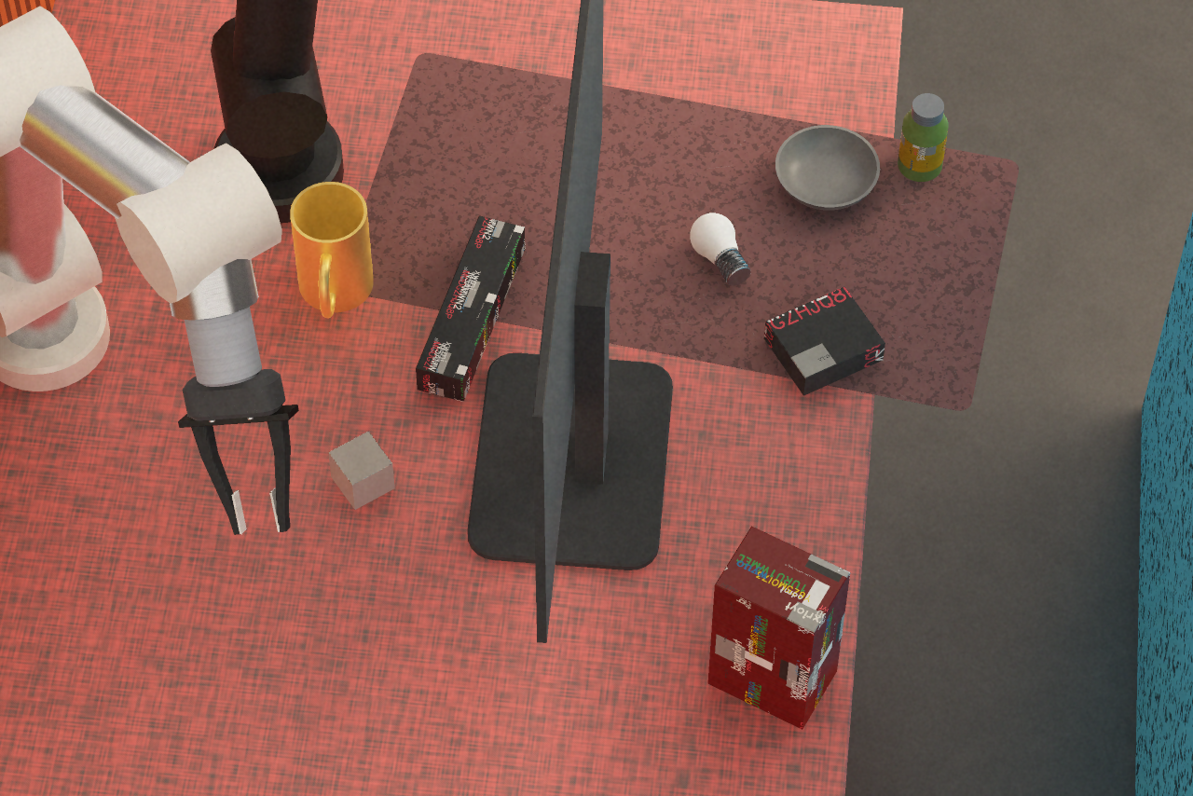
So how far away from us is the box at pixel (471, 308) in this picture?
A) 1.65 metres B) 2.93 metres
B

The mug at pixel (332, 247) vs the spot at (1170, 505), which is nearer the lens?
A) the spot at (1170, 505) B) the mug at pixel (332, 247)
B

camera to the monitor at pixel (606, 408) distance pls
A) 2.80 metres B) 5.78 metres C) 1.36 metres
A

